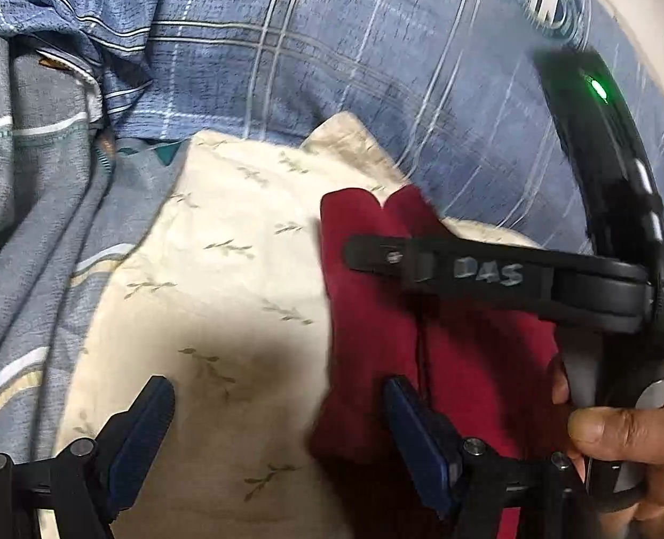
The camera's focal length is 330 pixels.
Judging by depth only, is pixel (259, 317) nearer to the viewer than pixel (324, 159)?
yes

Distance of pixel (120, 150) from the lens? (Unit: inches) Roughly is fine.
I'd say 8 inches.

How far does the camera sit from pixel (69, 195)? (Unit: inches) Roughly is fine.
The depth is 6 inches.

Measure how far pixel (259, 317) and pixel (69, 195) are from each other. (Unit: inches) Roughly is fine.
Roughly 6 inches in a straight line.

Along the viewing direction, how far away is pixel (465, 133)? (Unit: inches) Roughly is fine.
Roughly 11 inches.

